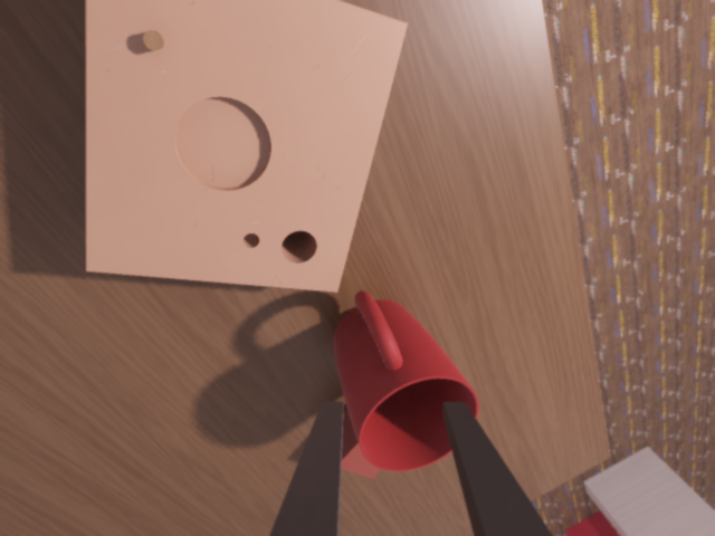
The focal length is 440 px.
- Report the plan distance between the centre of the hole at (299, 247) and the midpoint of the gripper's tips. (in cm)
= 1
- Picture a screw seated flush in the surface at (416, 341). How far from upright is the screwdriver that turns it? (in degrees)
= 87
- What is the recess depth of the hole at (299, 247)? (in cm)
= 3
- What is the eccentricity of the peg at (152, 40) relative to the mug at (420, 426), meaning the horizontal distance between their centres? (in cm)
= 22
